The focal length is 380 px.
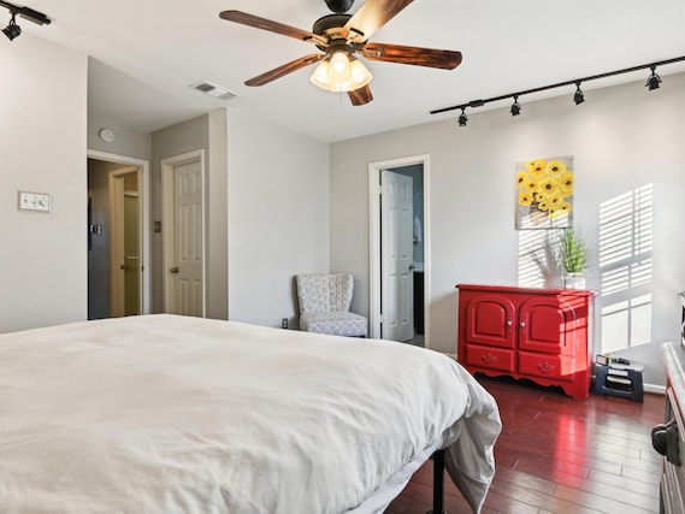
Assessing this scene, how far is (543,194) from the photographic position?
3.37 metres

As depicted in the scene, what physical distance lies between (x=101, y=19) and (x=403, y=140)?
9.29 feet

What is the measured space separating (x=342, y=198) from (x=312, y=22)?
8.29 feet

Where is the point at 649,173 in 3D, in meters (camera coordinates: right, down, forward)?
(2.41, -0.65, 2.94)

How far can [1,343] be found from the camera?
1.57 meters

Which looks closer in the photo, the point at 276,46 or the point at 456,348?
the point at 276,46

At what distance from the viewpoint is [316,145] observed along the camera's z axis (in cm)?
468

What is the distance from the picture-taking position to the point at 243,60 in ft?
9.09

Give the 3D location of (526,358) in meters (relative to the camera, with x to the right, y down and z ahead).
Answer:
(1.52, 0.84, 3.12)

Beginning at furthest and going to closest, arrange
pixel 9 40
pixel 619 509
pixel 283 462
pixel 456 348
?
1. pixel 456 348
2. pixel 9 40
3. pixel 619 509
4. pixel 283 462

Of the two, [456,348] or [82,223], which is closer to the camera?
[82,223]

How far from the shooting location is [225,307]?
3682mm

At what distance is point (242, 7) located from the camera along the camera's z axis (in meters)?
2.17

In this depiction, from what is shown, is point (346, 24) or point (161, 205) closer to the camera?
point (346, 24)

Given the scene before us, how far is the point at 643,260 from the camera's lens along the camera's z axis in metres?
2.95

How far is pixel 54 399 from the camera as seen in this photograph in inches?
38.0

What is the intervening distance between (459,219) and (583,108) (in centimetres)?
139

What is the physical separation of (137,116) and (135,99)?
477 mm

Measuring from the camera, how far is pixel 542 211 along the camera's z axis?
3.37 m

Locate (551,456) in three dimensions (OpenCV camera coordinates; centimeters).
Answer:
(115, 110, 207)

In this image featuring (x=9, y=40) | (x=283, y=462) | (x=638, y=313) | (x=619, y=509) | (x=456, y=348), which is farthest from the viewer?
(x=456, y=348)

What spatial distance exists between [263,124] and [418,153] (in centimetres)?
166

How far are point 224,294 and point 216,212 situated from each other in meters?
0.80
